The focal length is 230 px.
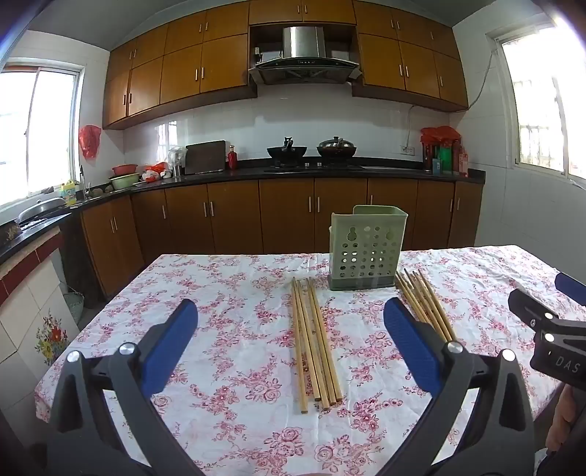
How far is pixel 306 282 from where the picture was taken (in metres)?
0.422

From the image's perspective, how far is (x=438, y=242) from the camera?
159.8 cm

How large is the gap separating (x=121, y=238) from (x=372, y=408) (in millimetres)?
1920

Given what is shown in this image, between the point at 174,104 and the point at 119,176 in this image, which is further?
the point at 119,176

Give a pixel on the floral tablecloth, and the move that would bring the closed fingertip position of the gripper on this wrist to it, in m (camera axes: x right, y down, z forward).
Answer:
(227, 292), offset (-0.117, 0.064, 0.263)

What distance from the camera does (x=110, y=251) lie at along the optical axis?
129.1 cm

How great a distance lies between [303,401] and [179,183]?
1664 mm

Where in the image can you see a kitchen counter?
[293, 170]

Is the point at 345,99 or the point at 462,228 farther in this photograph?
the point at 345,99

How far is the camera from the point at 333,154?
1.610 m

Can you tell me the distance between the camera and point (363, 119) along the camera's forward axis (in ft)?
5.945

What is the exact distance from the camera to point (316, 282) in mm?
424

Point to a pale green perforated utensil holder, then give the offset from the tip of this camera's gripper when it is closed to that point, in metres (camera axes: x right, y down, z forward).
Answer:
(368, 249), offset (0.131, -0.017, 0.238)

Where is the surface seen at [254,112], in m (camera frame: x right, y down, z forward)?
(-0.344, -1.163, 1.821)

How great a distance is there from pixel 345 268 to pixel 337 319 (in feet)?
0.318

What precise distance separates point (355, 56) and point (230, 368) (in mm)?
2205

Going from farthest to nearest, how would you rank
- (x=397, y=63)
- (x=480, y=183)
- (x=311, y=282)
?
(x=480, y=183), (x=397, y=63), (x=311, y=282)

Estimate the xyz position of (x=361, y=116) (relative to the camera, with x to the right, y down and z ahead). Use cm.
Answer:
(64.6, -113.8, 180.2)

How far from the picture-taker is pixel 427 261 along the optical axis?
1.573 feet

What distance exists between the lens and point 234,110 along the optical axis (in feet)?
5.956
